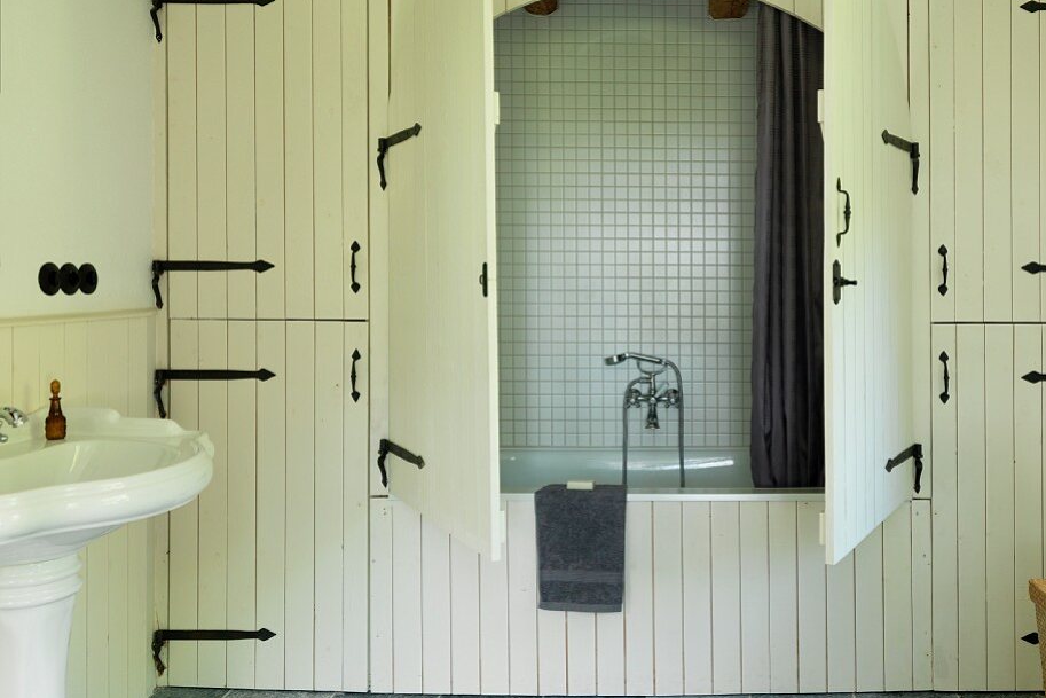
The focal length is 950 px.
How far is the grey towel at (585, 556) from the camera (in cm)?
273.6
